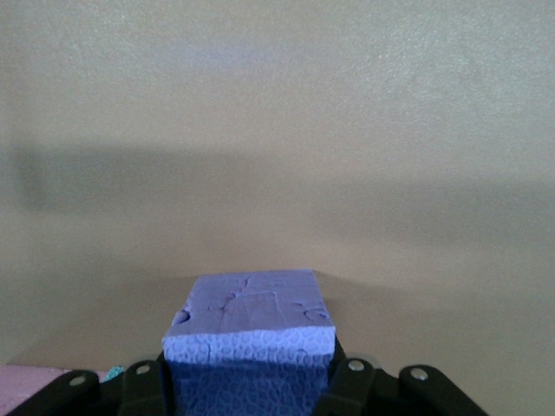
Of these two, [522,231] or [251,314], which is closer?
[251,314]

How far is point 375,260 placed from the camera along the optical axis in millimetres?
167

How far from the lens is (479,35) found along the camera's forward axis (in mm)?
140

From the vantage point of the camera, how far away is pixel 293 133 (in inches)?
5.94

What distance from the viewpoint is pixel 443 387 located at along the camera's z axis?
9.9 cm

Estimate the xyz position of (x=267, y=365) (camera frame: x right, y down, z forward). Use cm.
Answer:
(-0.4, 5.3, 11.5)

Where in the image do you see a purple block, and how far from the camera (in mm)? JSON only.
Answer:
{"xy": [251, 316], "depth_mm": 123}

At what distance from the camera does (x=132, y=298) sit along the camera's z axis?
0.569 ft

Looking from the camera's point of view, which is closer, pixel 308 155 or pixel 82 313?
pixel 308 155

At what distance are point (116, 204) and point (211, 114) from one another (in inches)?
2.49

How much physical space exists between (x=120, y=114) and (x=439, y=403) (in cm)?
16.2

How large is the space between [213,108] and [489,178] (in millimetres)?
131

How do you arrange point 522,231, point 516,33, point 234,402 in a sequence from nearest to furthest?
1. point 234,402
2. point 516,33
3. point 522,231

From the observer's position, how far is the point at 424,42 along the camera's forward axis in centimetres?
14.1

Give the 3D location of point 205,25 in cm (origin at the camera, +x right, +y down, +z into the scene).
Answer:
(-3.1, -7.7, 14.0)

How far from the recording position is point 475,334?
0.177 metres

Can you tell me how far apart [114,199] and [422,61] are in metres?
0.153

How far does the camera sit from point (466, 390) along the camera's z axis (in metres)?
0.187
